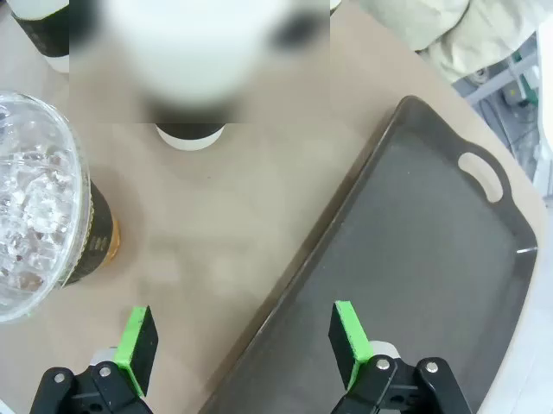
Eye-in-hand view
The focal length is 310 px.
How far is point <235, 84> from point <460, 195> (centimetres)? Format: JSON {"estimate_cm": 29.1}
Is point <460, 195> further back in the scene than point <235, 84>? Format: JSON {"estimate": true}
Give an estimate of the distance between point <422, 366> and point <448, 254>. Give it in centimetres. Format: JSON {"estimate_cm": 25.8}
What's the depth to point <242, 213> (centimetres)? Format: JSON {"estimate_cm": 25.5}
